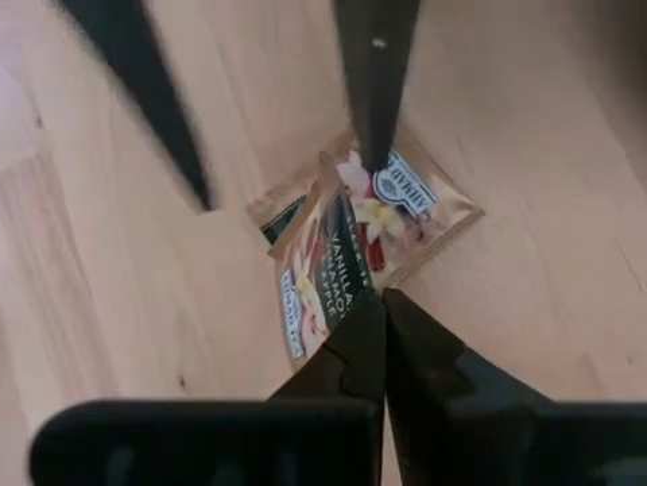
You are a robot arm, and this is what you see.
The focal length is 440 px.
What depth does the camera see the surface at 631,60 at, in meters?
about 0.175m
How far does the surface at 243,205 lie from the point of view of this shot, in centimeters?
about 19.6cm
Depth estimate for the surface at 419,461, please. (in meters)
about 0.072m
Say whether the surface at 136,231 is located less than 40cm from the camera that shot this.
yes
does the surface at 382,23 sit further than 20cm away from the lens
no
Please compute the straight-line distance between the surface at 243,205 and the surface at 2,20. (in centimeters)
about 17.0cm
